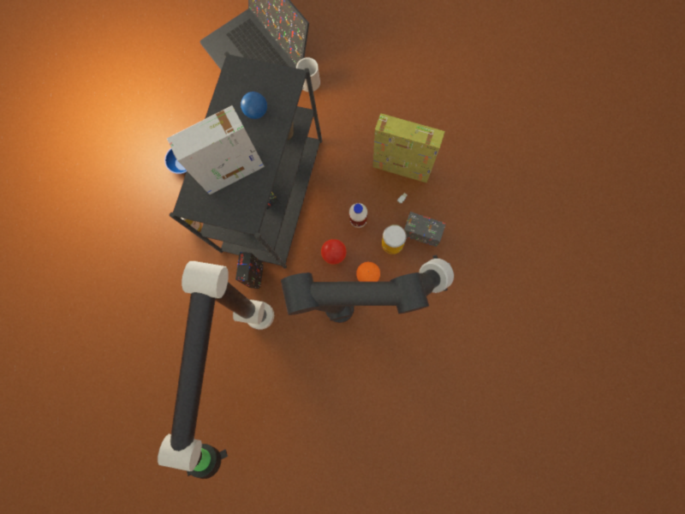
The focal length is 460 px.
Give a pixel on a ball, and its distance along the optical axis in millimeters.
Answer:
[253, 105], 1151 millimeters

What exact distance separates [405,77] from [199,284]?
1160mm

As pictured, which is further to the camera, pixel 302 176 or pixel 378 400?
pixel 302 176

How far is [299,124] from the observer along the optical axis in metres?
1.424

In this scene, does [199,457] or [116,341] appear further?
[116,341]

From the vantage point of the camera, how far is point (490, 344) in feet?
4.824

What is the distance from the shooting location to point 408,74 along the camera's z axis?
1685mm

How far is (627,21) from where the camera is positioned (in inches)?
66.59

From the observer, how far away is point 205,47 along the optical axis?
5.680 feet

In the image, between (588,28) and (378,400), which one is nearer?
(378,400)

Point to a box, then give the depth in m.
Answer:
[406, 147], 1.390 m

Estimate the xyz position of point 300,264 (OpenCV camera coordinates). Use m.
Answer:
(-0.144, 0.025, 1.552)

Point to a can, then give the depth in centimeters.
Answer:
(394, 239), 144.3 centimeters

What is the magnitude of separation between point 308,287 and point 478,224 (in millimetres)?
790

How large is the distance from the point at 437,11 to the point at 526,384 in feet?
4.536

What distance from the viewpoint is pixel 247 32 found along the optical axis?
5.696 ft

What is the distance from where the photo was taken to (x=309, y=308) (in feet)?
3.304

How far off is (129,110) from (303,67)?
0.669 metres

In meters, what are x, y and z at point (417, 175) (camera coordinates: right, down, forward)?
(0.255, -0.279, 1.556)

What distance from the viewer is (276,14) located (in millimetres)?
1616
